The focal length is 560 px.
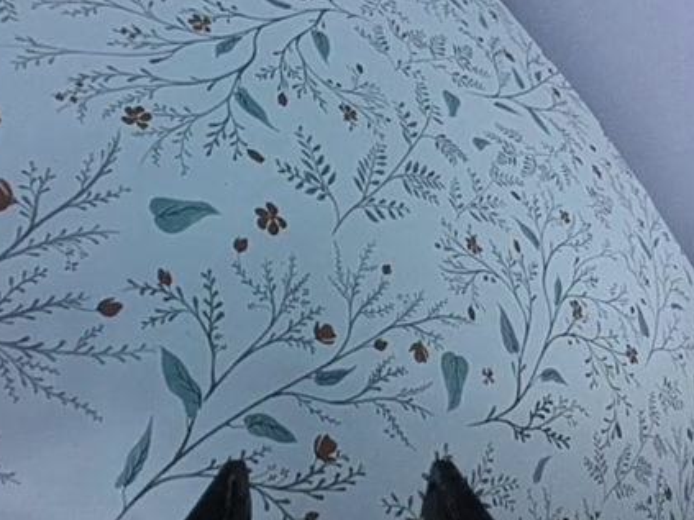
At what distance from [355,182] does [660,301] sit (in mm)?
353

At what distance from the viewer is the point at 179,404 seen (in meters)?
0.201

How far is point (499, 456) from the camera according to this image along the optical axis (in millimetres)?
280

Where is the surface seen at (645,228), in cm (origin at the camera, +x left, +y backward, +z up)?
(-31.8, -53.9, 2.7)

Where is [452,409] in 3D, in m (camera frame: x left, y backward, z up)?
(-0.053, -0.276, -0.077)

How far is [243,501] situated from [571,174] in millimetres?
474

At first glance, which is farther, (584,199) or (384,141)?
(584,199)

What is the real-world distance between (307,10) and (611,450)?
1.214 ft

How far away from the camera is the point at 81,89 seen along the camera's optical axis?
0.234 m

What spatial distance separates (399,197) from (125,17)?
0.619 feet

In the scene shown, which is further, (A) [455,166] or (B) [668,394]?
(B) [668,394]

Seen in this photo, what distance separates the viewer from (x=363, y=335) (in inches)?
10.49

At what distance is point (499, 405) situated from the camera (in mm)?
297

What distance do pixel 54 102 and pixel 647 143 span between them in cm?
65.2

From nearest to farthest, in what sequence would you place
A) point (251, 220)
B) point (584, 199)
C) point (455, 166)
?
point (251, 220) → point (455, 166) → point (584, 199)

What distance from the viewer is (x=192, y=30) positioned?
11.57 inches

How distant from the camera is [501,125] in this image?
1.468ft

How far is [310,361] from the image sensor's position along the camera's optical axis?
0.244 metres

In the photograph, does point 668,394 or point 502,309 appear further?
point 668,394

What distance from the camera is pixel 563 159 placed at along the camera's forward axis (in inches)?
19.31

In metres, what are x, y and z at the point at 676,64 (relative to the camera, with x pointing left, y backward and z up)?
(-0.400, -0.565, 0.225)

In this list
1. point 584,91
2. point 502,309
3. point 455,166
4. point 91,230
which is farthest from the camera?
point 584,91

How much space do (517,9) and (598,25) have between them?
4.54 inches
